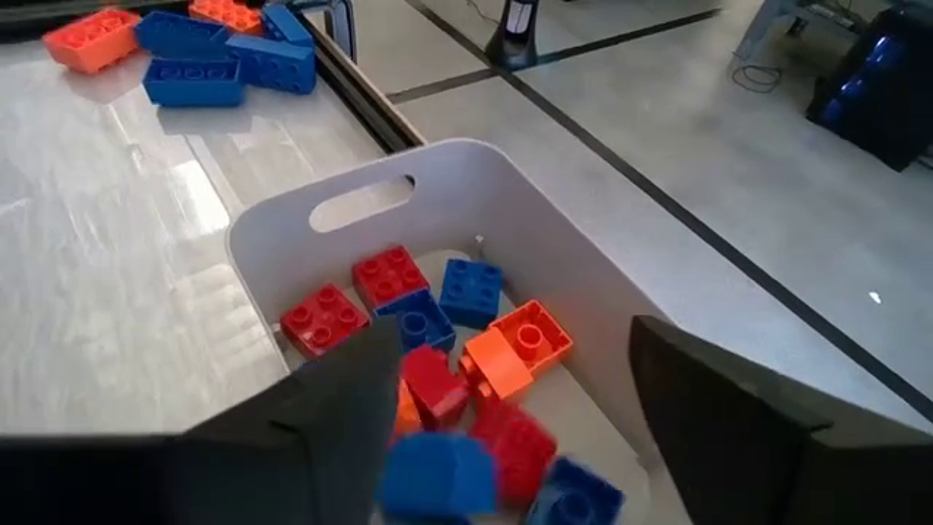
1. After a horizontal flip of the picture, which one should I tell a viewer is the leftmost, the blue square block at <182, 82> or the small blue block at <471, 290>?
the small blue block
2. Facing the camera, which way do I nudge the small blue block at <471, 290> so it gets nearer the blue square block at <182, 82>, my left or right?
right
